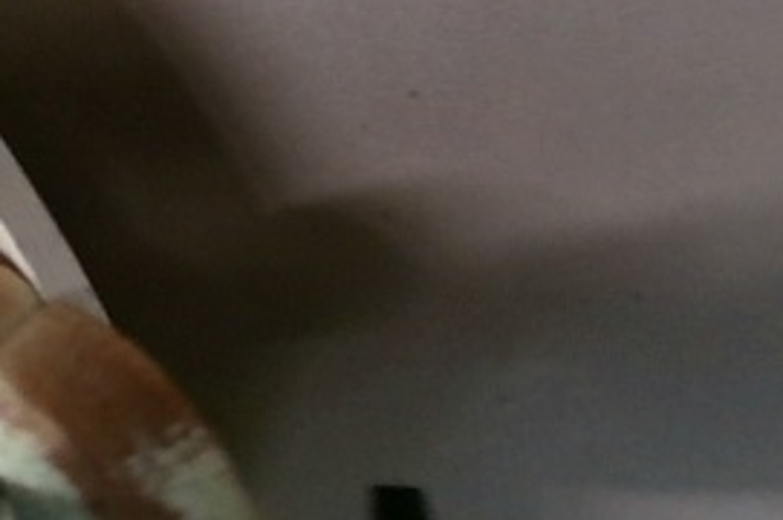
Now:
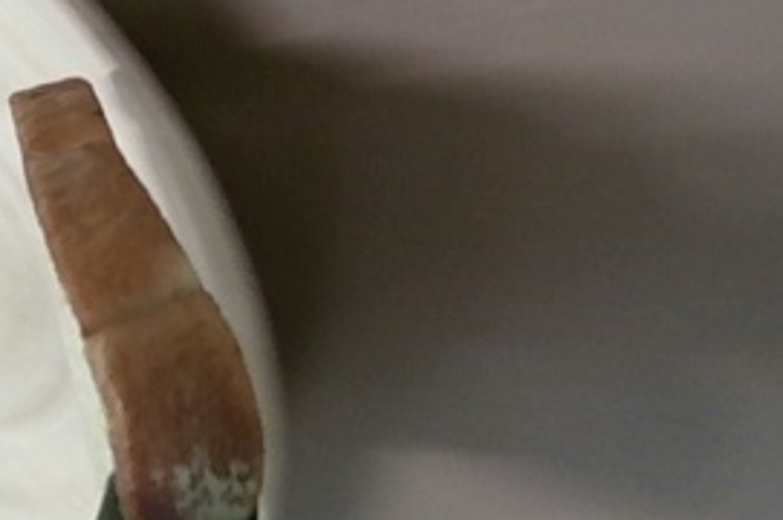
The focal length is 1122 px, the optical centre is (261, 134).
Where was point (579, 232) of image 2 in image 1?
[633, 160]
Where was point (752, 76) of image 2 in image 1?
out of view
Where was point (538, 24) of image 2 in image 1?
out of view
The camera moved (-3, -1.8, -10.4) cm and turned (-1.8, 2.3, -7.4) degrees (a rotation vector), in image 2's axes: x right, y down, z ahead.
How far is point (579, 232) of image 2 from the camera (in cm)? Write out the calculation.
In image 1: (633, 160)
Lens distortion: small
Without the rotation = (633, 160) rotated by (1.8, -2.3, 7.4) degrees = (579, 169)
Parallax in y = 169 - 232 = -63 px
Pixels from centre = 169 - 134 = 35 px
Depth = (focal length * move down - pixels from centre * move ahead) / parallax = (1122 * (-1.8) - 35 * (-10.4)) / (-63) = (-2019.6 - (-364)) / (-63) = -1655.6 / (-63) = 26.3 cm
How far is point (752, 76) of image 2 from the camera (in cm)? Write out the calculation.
In image 1: out of view, so can't triangulate
Estimated depth: about 22.7 cm
